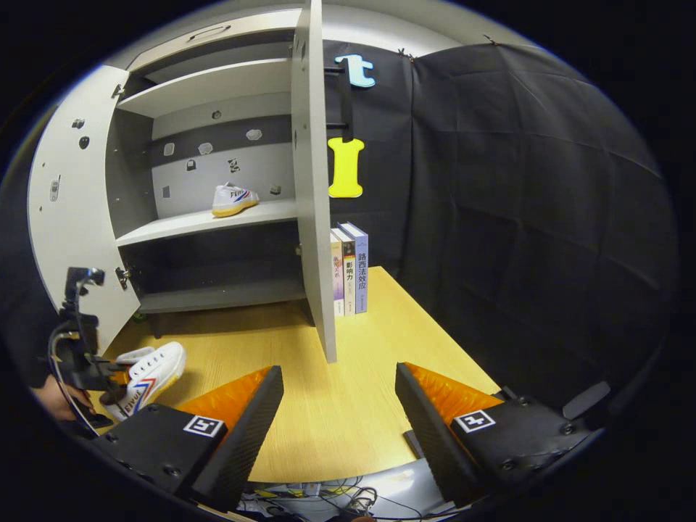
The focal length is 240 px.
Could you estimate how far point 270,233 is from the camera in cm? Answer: Roughly 72.9 cm from the viewpoint.
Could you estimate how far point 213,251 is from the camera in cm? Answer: Roughly 68.7 cm from the viewpoint.
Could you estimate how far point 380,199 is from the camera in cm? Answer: Roughly 102.1 cm from the viewpoint.
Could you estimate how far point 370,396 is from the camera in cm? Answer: Roughly 37.5 cm from the viewpoint.
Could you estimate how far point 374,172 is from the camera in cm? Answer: Roughly 95.1 cm from the viewpoint.
